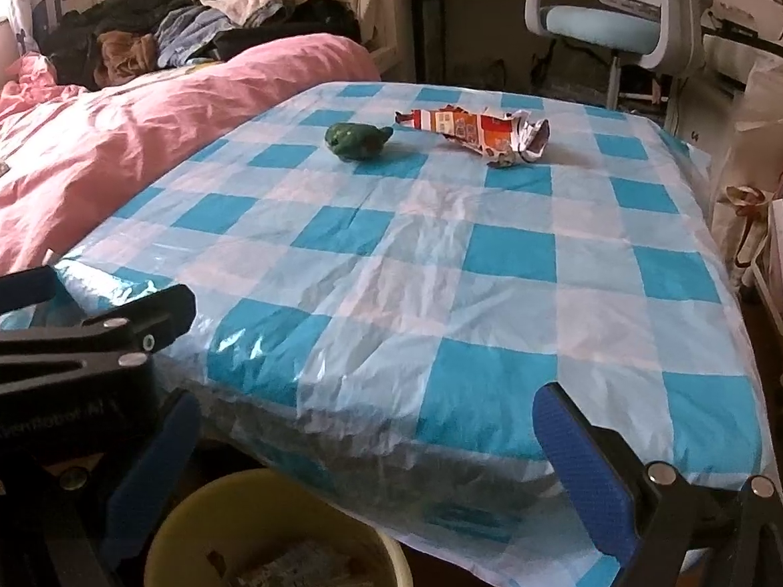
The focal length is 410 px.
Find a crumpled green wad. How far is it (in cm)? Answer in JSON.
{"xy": [359, 139], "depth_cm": 34.6}
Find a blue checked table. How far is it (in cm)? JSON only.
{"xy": [434, 283], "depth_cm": 22.2}
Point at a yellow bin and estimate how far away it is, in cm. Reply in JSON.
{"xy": [277, 583], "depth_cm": 34.6}
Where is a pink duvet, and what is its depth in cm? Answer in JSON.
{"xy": [120, 143], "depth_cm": 37.7}
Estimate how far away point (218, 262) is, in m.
0.253
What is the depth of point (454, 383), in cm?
16.7
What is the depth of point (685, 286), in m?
0.194
